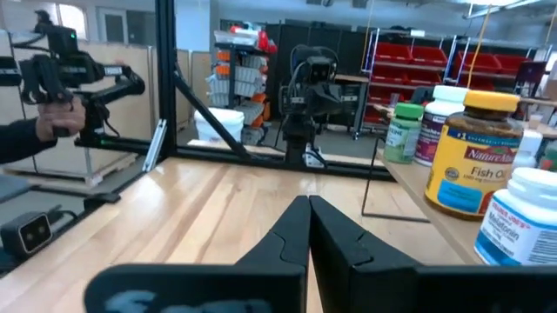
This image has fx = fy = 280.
<question>Find which of pixel <370, 85> and pixel <98, 102> lies farther from the camera.</question>
<answer>Pixel <370, 85>.</answer>
<question>Which is more close to camera, pixel <439, 129> or pixel <140, 59>?</question>
<answer>Pixel <439, 129>.</answer>
<question>How far does the camera sit from pixel <434, 52>?</question>
<answer>Around 3823 mm.</answer>
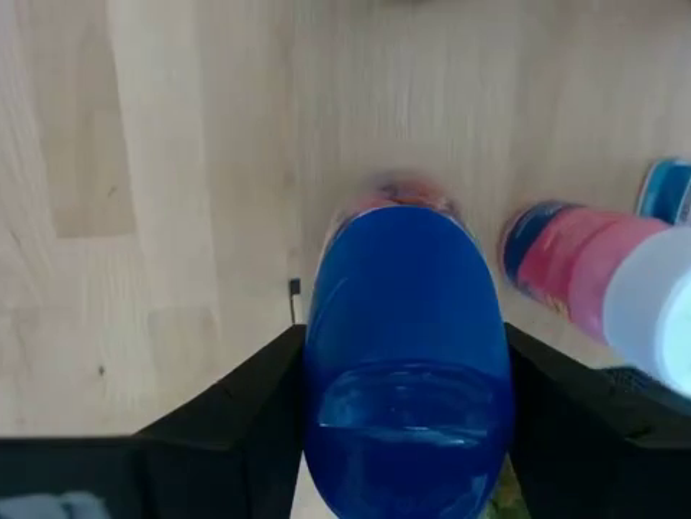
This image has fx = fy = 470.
<question>Find which of pixel <435, 265> and pixel <114, 394> lies farther from the camera.</question>
<answer>Pixel <114, 394>.</answer>
<question>Which is more close to camera, pixel <612, 94> or pixel <52, 338>?</question>
<answer>Pixel <612, 94>.</answer>
<question>How far does the camera sit from pixel <346, 261>?</question>
<answer>Around 98 mm.</answer>
